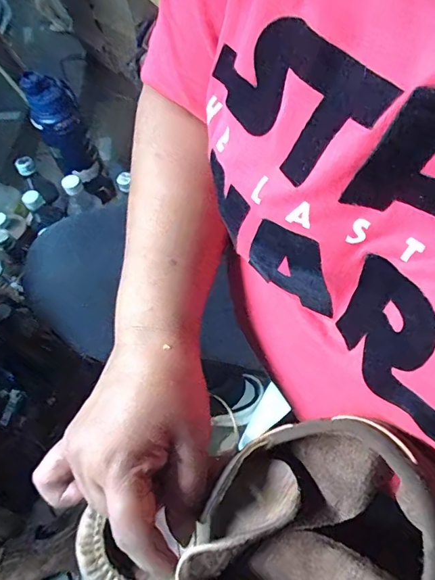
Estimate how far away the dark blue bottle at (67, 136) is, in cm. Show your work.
Edge pixels: (49, 76), (103, 202)
Physical size ≈ 28.4 cm
Size in the image = √((103 - 49)² + (202 - 76)²) = 137 px
Focal length ≈ 440 px
Distance = focal length × physical size / size in the image = 440 × 28.4 / 137 = 91.2 cm
